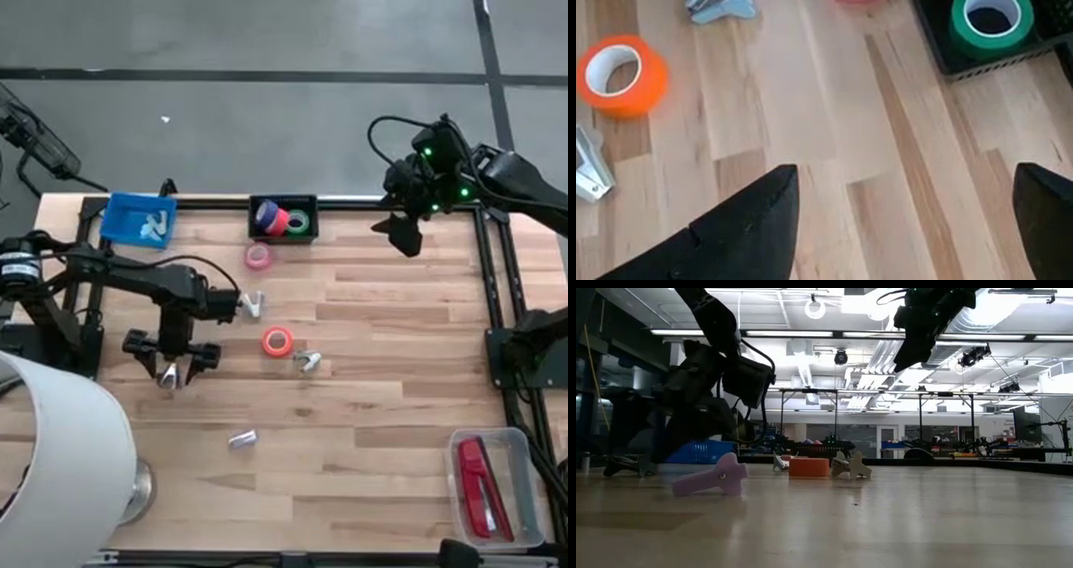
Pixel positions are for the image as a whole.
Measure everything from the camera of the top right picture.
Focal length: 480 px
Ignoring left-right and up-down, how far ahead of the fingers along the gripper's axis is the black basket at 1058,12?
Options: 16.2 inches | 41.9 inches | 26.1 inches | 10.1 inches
10.1 inches
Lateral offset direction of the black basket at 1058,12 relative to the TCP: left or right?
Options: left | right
right
